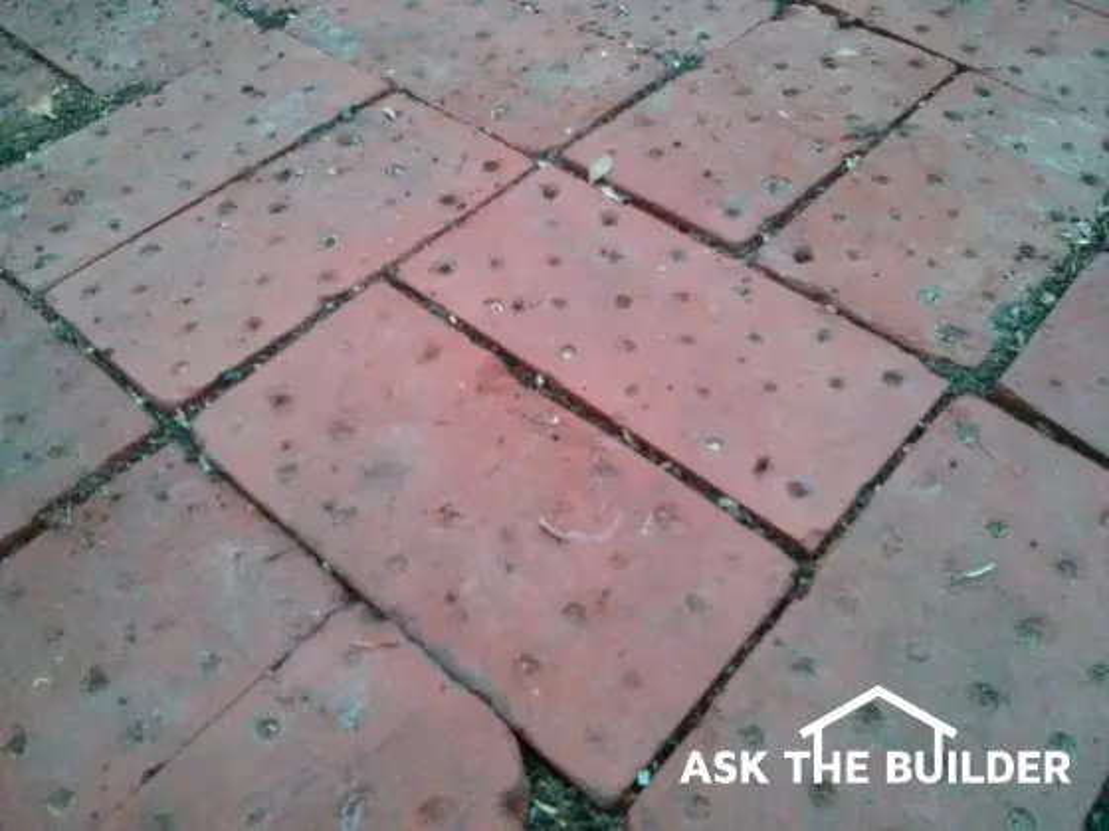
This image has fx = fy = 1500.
Ignore everything else; how wide is the faded red brick at [500, 531]? (Unit: cm)

8

From where this photo was taken, how far away is the faded red brick at [500, 531]? (Unit: cm)

47

